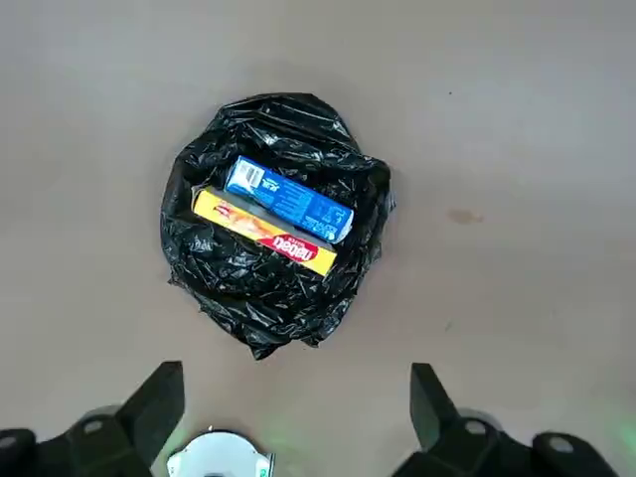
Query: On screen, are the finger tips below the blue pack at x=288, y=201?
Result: Yes.
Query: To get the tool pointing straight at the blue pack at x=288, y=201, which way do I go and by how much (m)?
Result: Just 0.041 meters left and 0.061 meters up.
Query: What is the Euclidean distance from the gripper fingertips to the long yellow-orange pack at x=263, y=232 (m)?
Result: Approximately 0.364 meters.
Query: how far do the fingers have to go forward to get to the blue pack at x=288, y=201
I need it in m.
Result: Still 0.387 meters.
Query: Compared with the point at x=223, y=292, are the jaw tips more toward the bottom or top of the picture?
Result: The jaw tips are nearer the bottom of the picture than the point at x=223, y=292.
